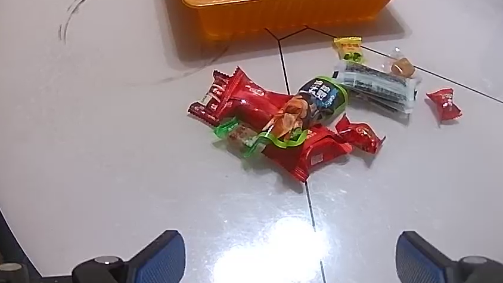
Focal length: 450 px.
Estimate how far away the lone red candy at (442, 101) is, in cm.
47.5
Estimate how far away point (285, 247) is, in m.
0.351
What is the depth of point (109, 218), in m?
0.344
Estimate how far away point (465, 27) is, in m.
0.579
